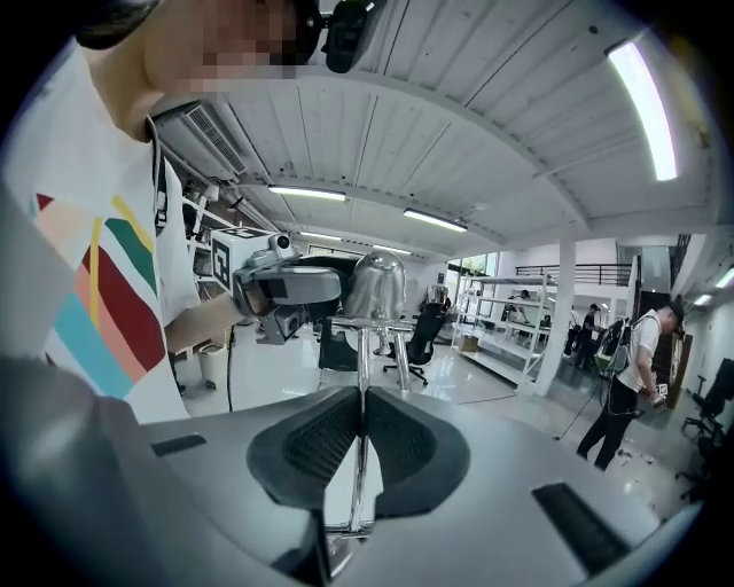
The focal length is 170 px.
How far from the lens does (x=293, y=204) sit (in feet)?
11.630

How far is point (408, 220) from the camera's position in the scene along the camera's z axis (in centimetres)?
352.6

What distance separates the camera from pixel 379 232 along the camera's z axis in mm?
4587

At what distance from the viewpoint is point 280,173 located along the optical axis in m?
2.395

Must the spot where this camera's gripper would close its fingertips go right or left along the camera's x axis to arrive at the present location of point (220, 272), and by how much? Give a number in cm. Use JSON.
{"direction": "left", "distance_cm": 17.9}

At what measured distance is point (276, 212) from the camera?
4046 millimetres

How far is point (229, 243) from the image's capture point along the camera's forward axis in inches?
6.50

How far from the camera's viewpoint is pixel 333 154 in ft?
6.195

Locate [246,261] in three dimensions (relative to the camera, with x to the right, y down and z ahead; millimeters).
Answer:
(-141, -45, 185)

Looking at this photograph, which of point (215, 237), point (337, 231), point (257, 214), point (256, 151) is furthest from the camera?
point (337, 231)

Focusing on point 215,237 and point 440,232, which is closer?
point 215,237

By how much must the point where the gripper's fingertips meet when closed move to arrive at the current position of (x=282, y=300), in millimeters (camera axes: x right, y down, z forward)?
(-79, -51, 71)

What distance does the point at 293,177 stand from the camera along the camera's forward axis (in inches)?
98.08

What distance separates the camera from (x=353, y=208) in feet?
11.108

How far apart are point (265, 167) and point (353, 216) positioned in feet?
6.924

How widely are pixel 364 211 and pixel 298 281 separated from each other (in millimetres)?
3807

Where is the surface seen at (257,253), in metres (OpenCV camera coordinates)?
(-0.130, -0.056, 0.193)

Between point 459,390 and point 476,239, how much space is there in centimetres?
326.8

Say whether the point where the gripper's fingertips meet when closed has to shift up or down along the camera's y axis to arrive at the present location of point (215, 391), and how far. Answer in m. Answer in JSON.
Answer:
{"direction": "down", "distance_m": 0.812}

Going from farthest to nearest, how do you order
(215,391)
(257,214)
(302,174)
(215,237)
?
(257,214) > (302,174) > (215,391) > (215,237)

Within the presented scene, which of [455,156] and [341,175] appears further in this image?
[341,175]

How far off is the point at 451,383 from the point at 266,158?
14.539 feet

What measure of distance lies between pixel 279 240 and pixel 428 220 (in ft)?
9.677

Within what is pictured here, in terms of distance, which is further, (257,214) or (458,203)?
(257,214)

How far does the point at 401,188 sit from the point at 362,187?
656mm

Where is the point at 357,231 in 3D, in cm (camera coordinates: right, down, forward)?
(-14.8, -187.9, 460.2)

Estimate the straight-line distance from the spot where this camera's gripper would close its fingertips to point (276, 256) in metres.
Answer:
0.183
